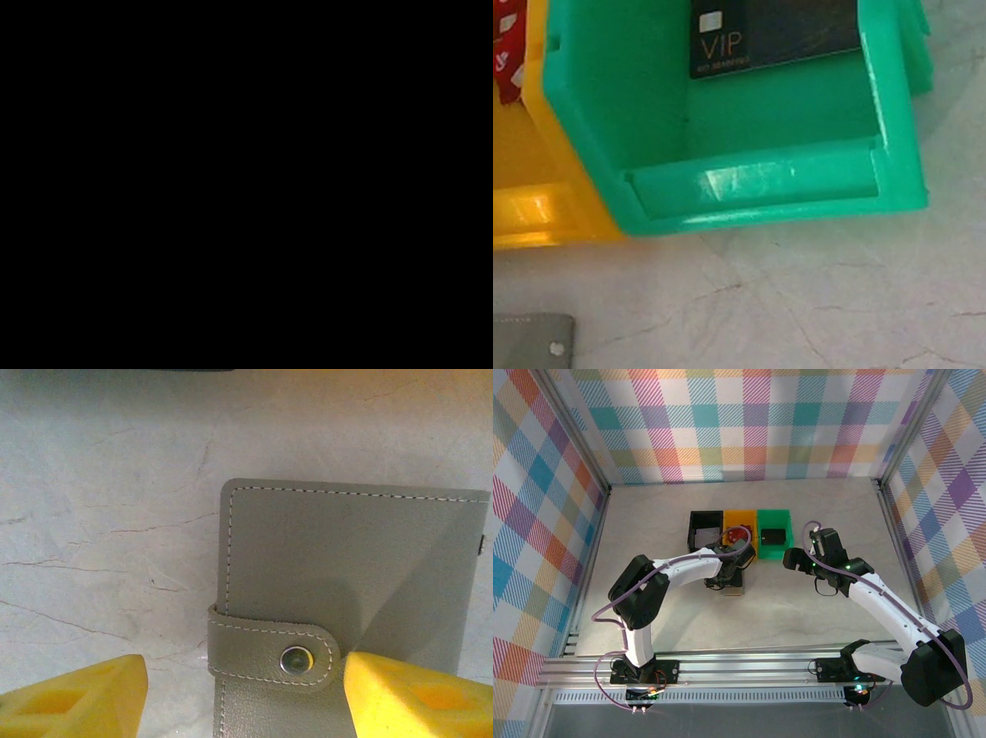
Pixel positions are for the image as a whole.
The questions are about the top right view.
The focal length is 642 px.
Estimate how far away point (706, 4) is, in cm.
28.5
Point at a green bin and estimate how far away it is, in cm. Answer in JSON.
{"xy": [752, 179], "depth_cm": 22.3}
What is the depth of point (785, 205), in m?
0.23
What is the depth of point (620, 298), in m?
0.29
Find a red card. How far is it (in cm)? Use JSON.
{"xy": [508, 41], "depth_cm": 32.6}
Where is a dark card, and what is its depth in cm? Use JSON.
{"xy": [777, 18], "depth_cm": 27.4}
